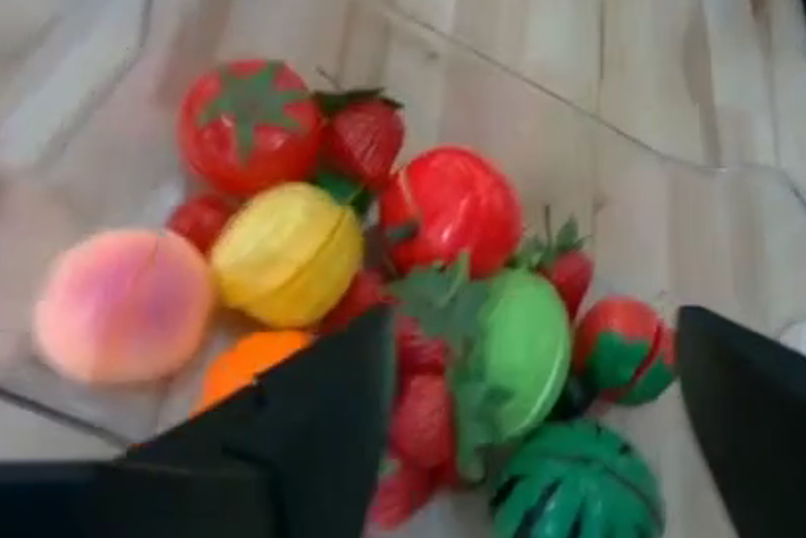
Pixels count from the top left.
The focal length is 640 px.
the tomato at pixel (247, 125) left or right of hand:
left
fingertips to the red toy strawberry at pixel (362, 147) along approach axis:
15.6cm
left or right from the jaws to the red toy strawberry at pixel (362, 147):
left
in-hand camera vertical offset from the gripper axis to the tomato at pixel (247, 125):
up by 0.8cm
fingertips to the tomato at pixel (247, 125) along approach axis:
13.6cm
